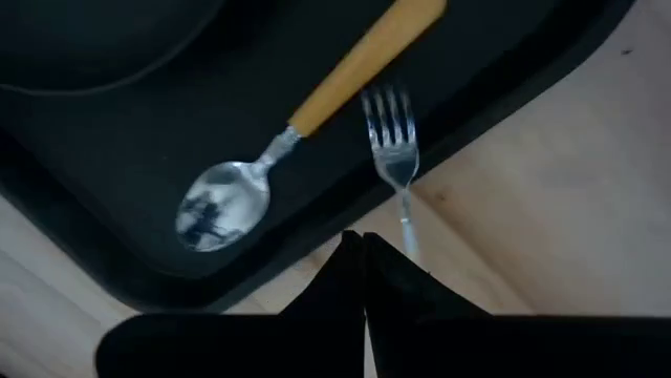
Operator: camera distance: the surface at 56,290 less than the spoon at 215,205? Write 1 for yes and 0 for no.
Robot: 0
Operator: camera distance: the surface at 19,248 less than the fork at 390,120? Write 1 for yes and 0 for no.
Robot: 0
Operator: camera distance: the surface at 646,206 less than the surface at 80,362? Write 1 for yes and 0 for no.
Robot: 1
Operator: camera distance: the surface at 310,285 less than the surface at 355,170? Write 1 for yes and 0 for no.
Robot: 1
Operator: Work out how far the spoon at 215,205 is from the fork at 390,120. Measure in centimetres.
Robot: The vector from the spoon at 215,205 to the fork at 390,120 has a length of 11.3 centimeters.
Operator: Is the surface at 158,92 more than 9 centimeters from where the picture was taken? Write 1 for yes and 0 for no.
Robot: 1
